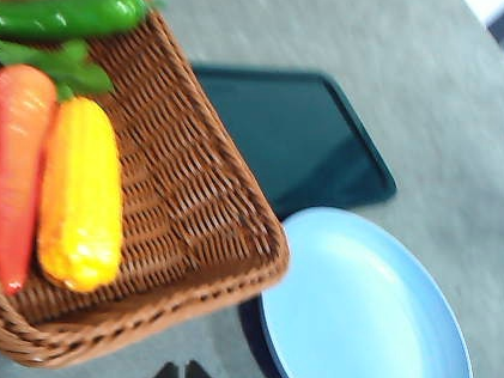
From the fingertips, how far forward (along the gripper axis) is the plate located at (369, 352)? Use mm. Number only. 264
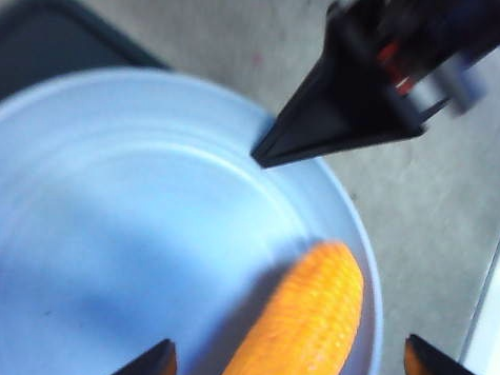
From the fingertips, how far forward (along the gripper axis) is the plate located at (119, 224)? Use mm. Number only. 121
